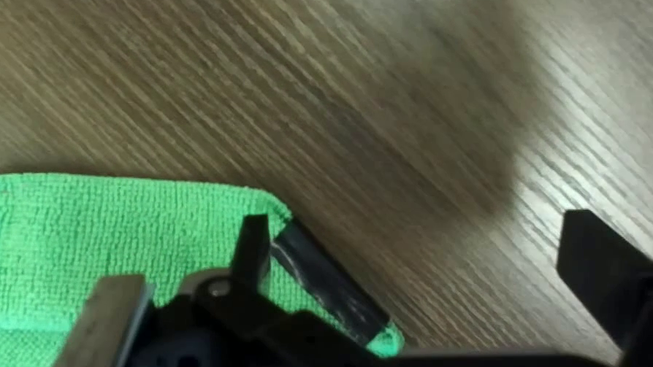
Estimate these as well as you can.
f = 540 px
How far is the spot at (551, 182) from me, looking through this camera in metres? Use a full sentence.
The spot at (551, 182) lies at roughly 0.192 m from the camera.
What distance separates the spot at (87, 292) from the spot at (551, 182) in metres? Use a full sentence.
The estimated distance from the spot at (551, 182) to the spot at (87, 292) is 0.169 m.
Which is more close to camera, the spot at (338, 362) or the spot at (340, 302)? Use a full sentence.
Of the spot at (338, 362) and the spot at (340, 302), the camera is closer to the spot at (338, 362).
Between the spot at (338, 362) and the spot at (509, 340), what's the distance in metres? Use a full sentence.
The Euclidean distance from the spot at (338, 362) to the spot at (509, 340) measures 0.137 m.
